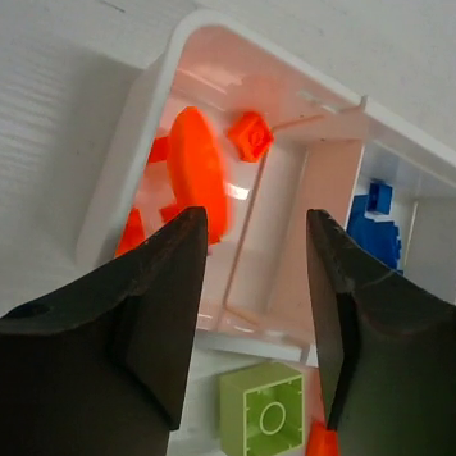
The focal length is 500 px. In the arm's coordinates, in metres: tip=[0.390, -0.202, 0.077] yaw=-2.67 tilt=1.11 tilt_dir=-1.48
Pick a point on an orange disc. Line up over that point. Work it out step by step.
Orange disc: at (196, 171)
Spot straight below the gripper: (166, 217)
Gap right in the image ≈ 0.000 m
Gap up in the image ≈ 0.017 m
Image right, in the arm's axes = (cos(yaw), sin(yaw)) = (cos(-2.67), sin(-2.67)) = (-0.891, -0.454)
Image up, in the arm's axes = (-sin(yaw), cos(yaw)) = (0.454, -0.891)
Move = gap right × image right + gap up × image up = 0.000 × (-0.891, -0.454) + 0.017 × (0.454, -0.891) = (0.008, -0.015) m
New position = tip + move = (0.390, -0.202) + (0.008, -0.015) = (0.398, -0.217) m
Distance to move = √(0.008² + (-0.015)²) = 0.017 m
Lined up to begin with (within 0.02 m)? 0.017 < 0.02, so yes
